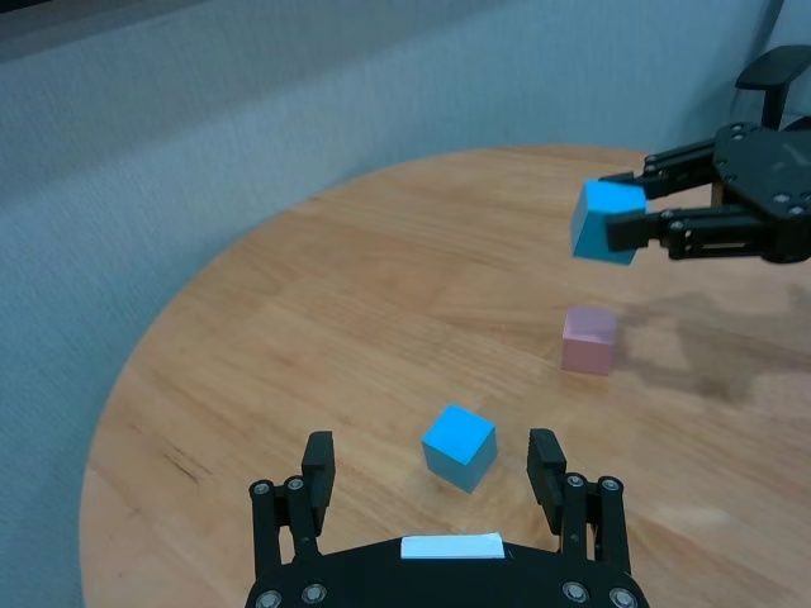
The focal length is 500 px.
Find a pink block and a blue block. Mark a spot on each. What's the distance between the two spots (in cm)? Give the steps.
Pink block: pixel (589, 329), depth ≈ 30.9 cm
Blue block: pixel (460, 449), depth ≈ 26.4 cm
Offset in the image plane ≈ 10.6 cm
Depth offset = 30.9 - 26.4 = 4.5 cm
Total distance = sqrt(offset in the image plane^2 + depth offset^2) = sqrt(10.6^2 + 4.5^2) = 11.5 cm
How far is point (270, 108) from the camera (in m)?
0.50
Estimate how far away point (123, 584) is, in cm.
27.1
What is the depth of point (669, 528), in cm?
24.5
